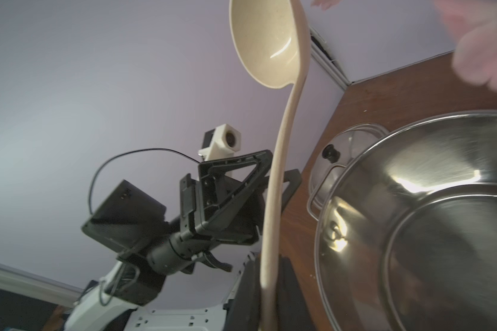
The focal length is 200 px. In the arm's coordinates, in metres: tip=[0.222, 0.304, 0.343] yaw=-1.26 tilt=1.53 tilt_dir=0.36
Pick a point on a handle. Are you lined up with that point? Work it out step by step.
Handle: at (275, 212)
Going straight down, the gripper lands: below the picture
Gap right in the picture ≈ 0.022 m
Gap up in the picture ≈ 0.012 m
Picture right, in the arm's axes = (cos(yaw), sin(yaw)) = (cos(-1.26), sin(-1.26)) = (0.306, -0.952)
Picture up, in the arm's axes = (-sin(yaw), cos(yaw)) = (0.952, 0.306)
Move = gap right · picture right + gap up · picture up = 0.022 · (0.306, -0.952) + 0.012 · (0.952, 0.306) = (0.018, -0.017) m
Goal = tip + move = (0.222, 0.304) + (0.018, -0.017) = (0.240, 0.287) m
Length of the move = √(0.018² + (-0.017)²) = 0.025 m
Lined up (within 0.02 m)? 0.025 ≥ 0.02, so no
